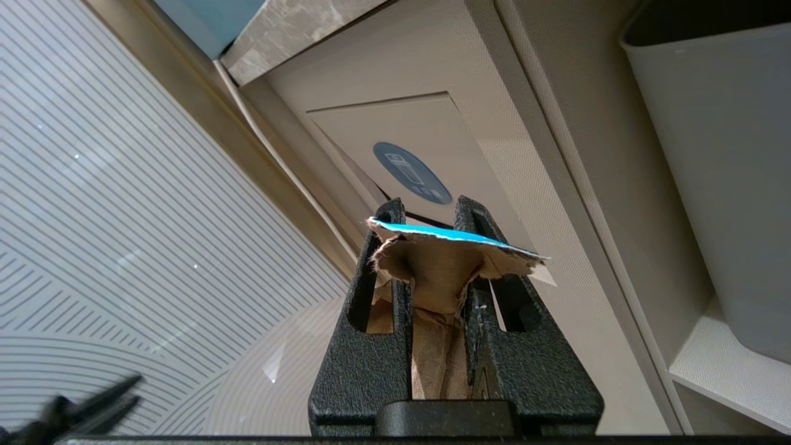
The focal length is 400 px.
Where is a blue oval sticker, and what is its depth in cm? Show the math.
Location: (399, 161)
Edges: (377, 142), (447, 203)
Size in the image = √((447 − 377)² + (203 − 142)²) = 93 px
Actual size ≈ 9.2 cm
Depth = focal length × actual size / size in the image = 400 × 9.2 / 93 = 39.6 cm
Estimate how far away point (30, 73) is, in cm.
48.0
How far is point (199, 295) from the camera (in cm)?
62.4
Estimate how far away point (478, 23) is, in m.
0.19
